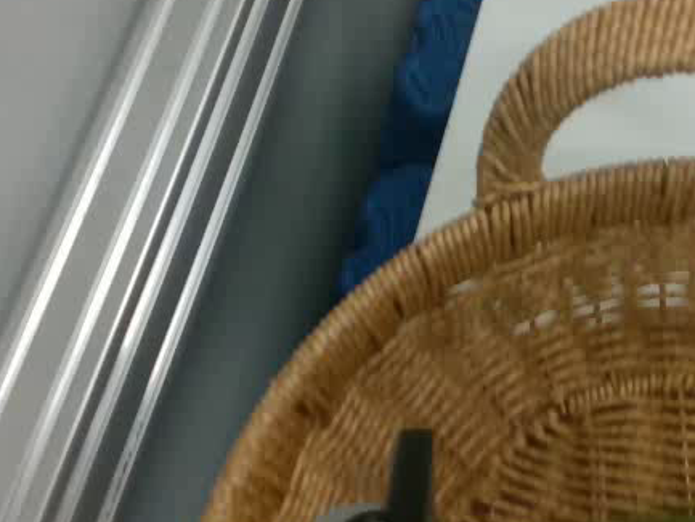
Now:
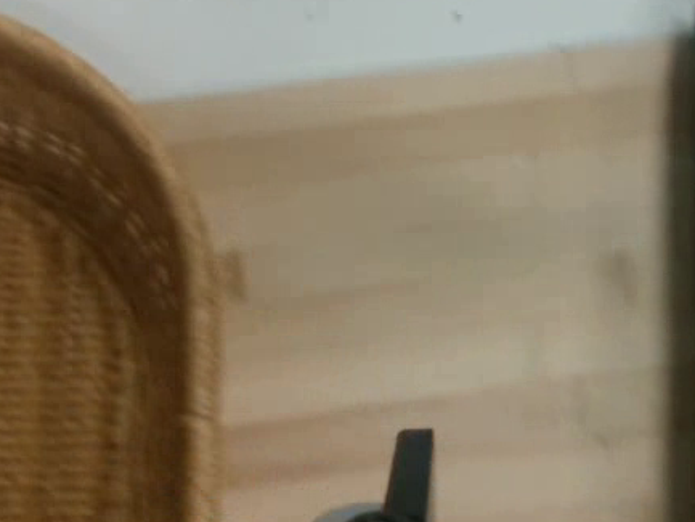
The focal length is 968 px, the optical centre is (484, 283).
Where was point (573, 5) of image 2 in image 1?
out of view
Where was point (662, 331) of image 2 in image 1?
out of view
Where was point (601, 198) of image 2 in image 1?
out of view
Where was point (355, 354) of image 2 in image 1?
out of view
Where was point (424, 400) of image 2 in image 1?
out of view
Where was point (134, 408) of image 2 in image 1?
out of view
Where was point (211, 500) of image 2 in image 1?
out of view
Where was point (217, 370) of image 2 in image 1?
out of view
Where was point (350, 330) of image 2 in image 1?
out of view
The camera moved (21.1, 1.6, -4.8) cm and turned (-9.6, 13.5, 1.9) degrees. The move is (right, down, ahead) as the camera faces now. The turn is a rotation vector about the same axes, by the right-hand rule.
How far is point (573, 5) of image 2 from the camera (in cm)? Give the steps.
Match in image 1: out of view, so can't triangulate
Depth ≈ 43.0 cm
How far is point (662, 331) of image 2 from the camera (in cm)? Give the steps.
Match in image 1: out of view, so can't triangulate
Depth ≈ 37.6 cm
